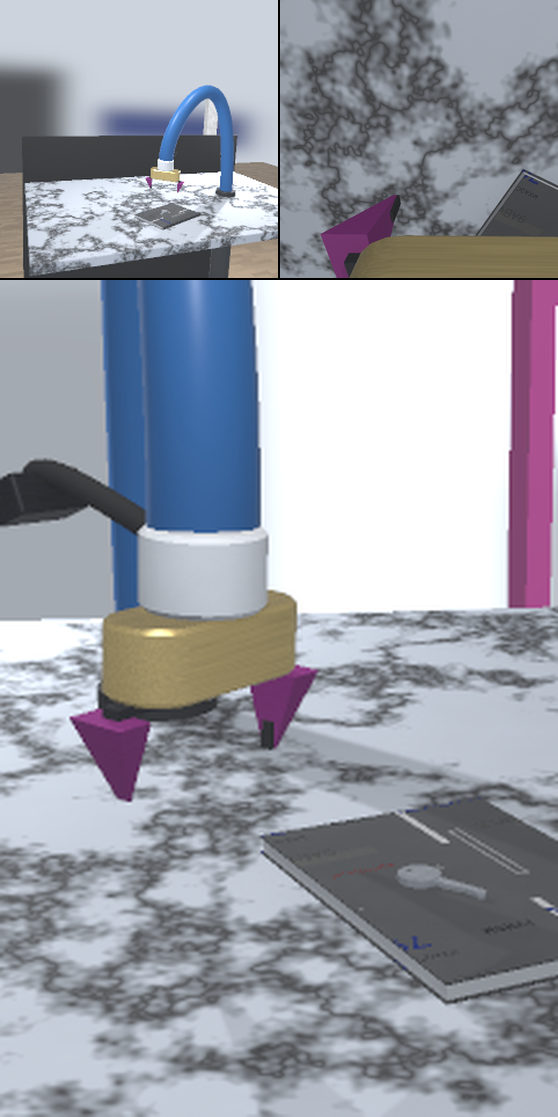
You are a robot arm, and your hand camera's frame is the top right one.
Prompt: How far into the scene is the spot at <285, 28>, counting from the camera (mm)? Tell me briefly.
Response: From where the picture was taken, the spot at <285, 28> is about 190 mm away.

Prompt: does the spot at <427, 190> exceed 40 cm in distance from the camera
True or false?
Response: False.

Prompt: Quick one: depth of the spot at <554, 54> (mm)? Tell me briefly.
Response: From where the picture was taken, the spot at <554, 54> is about 154 mm away.

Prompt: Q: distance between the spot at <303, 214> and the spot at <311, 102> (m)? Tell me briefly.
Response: Measured point to point, the spot at <303, 214> and the spot at <311, 102> are 0.121 m apart.

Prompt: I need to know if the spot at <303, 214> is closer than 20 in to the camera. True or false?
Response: True.

